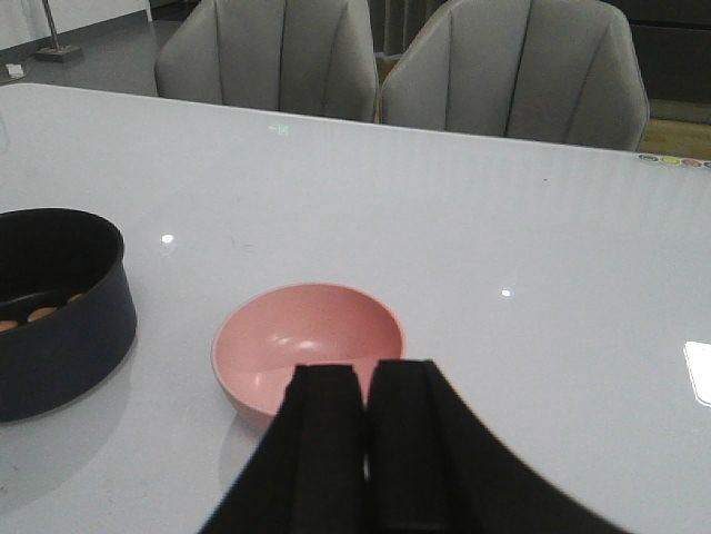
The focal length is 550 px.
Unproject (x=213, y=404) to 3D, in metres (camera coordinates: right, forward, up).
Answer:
(-0.103, 0.409, -0.112)

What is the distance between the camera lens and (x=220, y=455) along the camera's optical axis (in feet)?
1.22

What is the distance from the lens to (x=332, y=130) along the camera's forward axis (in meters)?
0.88

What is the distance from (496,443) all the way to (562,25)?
109.5 cm

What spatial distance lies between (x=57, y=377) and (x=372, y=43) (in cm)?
89.7

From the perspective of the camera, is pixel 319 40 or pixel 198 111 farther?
pixel 319 40

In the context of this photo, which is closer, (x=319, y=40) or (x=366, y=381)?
(x=366, y=381)

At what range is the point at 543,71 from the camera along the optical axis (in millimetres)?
1040

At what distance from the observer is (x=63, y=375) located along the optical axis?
38.9cm

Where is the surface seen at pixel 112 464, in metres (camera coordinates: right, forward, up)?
(-0.159, 0.366, -0.139)

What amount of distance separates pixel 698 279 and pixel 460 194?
0.27 m

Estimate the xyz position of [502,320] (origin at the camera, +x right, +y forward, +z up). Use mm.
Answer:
(135, 491, -60)

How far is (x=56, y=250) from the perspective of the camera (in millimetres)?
497

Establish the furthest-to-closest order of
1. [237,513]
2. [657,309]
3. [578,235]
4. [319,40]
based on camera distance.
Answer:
1. [319,40]
2. [578,235]
3. [657,309]
4. [237,513]

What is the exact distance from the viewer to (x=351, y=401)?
0.10 metres

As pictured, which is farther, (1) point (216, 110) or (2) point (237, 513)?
(1) point (216, 110)

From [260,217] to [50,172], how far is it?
0.32 meters

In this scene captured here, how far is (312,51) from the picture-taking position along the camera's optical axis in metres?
1.15

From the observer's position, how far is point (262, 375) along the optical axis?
40.0cm

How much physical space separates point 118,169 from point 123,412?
44.2cm

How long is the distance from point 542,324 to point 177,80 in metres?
0.95

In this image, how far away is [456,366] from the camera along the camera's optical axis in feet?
1.46

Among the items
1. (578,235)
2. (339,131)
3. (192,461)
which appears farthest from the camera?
(339,131)
